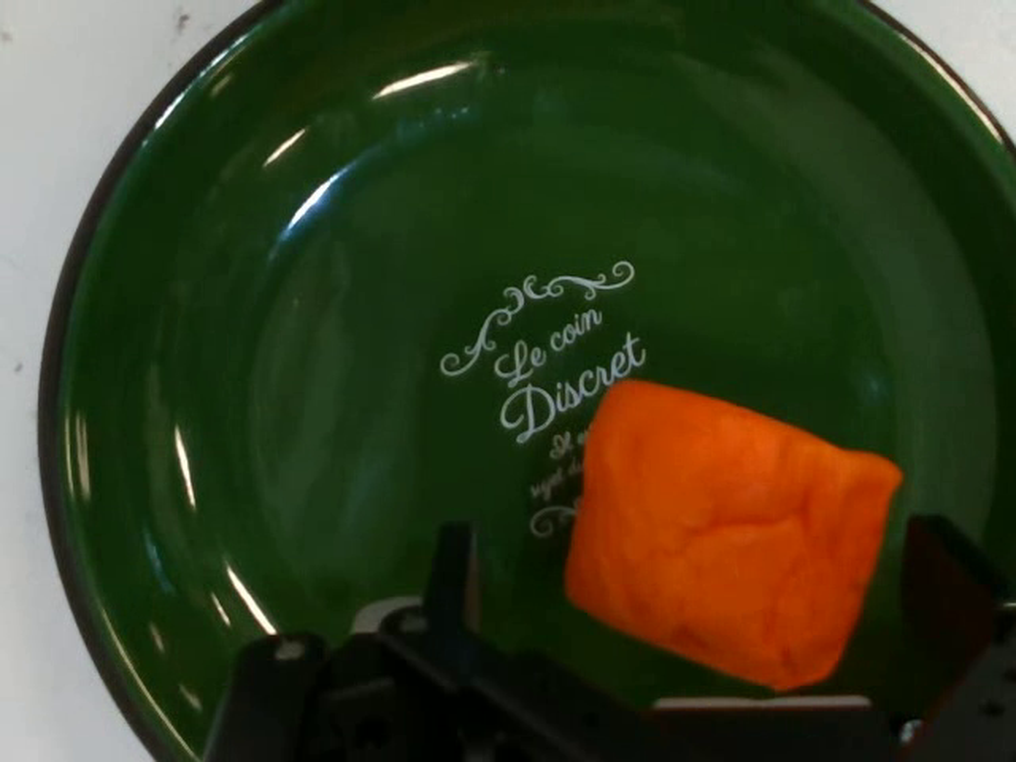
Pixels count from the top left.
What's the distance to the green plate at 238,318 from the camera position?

Roughly 23.1cm from the viewpoint.

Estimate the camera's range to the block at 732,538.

Approximately 17.3cm.

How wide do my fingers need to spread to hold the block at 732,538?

5.6cm, roughly.

